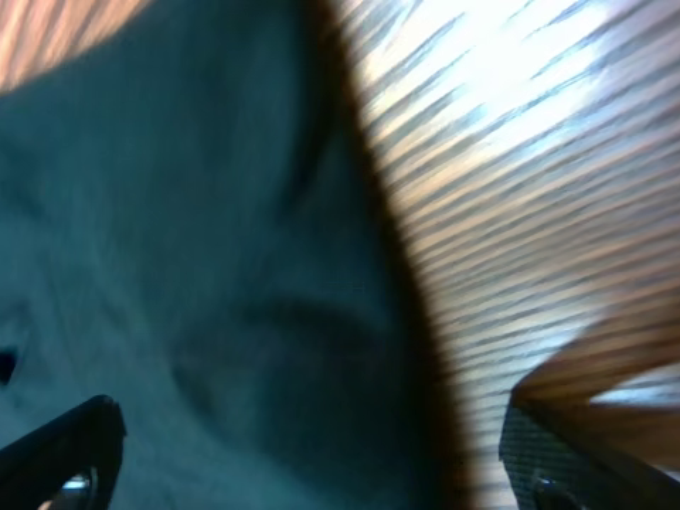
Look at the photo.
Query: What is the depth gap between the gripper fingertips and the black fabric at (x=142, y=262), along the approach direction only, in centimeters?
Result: 4.6 centimeters
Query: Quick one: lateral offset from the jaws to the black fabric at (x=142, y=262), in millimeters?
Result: left 49 millimeters
